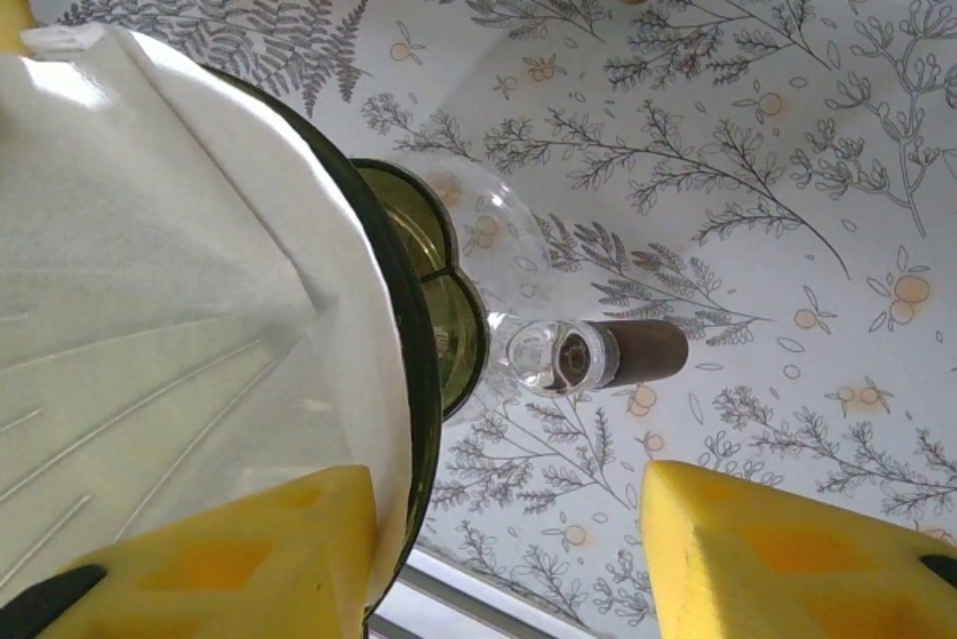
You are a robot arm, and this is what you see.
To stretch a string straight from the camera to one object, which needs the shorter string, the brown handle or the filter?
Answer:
the filter
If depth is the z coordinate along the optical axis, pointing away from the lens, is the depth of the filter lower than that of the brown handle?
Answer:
yes
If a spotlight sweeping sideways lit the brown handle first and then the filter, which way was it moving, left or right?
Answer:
left
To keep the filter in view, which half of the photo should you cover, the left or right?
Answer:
right
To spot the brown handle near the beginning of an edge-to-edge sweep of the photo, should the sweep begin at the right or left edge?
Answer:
right
